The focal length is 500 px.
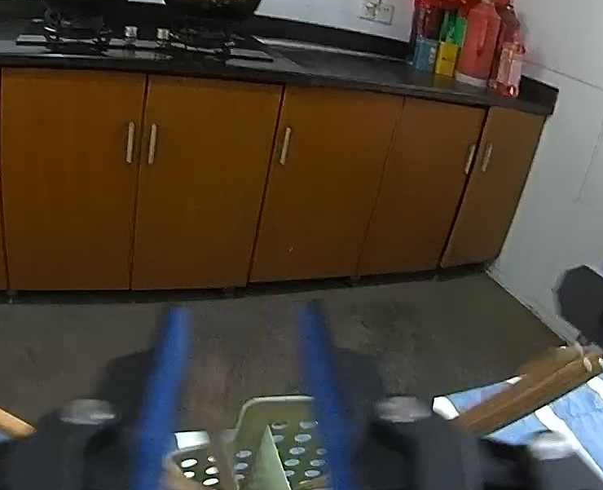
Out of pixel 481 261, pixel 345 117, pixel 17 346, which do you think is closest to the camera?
pixel 17 346

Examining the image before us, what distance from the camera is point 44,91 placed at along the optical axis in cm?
105.4

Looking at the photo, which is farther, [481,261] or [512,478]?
[481,261]

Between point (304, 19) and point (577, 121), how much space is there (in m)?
1.133

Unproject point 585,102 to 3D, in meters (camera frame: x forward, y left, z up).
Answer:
(1.630, -1.097, 0.505)

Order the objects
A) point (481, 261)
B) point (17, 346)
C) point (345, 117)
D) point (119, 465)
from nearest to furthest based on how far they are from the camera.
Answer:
point (119, 465), point (17, 346), point (345, 117), point (481, 261)

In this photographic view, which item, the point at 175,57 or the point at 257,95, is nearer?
the point at 175,57

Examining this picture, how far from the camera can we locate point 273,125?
4.440 feet

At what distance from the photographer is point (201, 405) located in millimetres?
1201

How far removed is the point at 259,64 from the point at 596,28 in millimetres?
1302

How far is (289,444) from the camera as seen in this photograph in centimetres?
28.6

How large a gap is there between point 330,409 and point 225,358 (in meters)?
1.329

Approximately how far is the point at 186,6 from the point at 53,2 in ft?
1.279

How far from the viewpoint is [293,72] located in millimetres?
1297

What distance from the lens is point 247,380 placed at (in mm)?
1317

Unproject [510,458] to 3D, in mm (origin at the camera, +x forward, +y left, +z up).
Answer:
(83, -40, -41)

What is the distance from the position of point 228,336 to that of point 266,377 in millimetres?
192

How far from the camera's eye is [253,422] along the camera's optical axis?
0.902 ft

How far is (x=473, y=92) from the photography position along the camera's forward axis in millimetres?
1653

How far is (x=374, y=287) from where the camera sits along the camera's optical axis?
1.869 meters

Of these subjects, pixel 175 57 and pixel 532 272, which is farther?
pixel 532 272

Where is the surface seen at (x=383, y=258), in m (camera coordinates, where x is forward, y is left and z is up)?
(1.797, -0.296, -0.052)

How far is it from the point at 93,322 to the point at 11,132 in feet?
1.945
